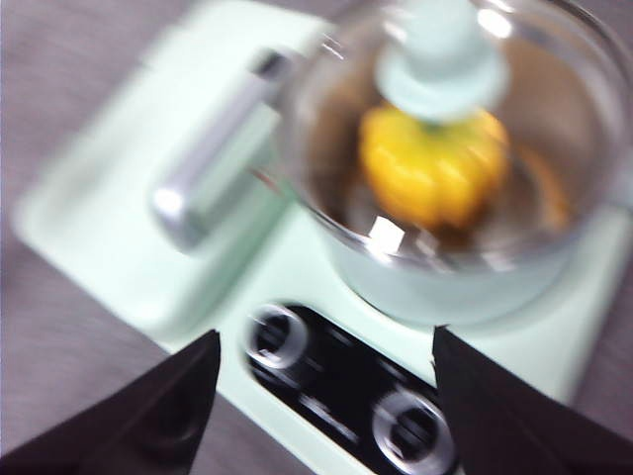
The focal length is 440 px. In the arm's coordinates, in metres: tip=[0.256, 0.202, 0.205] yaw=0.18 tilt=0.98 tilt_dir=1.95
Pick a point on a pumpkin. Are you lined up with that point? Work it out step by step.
Pumpkin: at (434, 166)
Going straight down, the gripper lands at: (387, 421)
Error right in the picture: about 0.040 m
Error up in the picture: about 0.119 m
Picture right, in the arm's axes = (cos(yaw), sin(yaw)) = (cos(0.18), sin(0.18)) = (0.984, 0.179)
Picture up, in the arm's axes = (-sin(yaw), cos(yaw)) = (-0.179, 0.984)
Move = error right * picture right + error up * picture up = 0.040 * (0.984, 0.179) + 0.119 * (-0.179, 0.984) = (0.018, 0.124) m
Target = tip + move = (0.256, 0.202) + (0.018, 0.124) = (0.274, 0.326) m
Distance to move = sqrt(0.018^2 + 0.124^2) = 0.125 m
Lined up (within 0.02 m)? 0.125 >= 0.02, so no
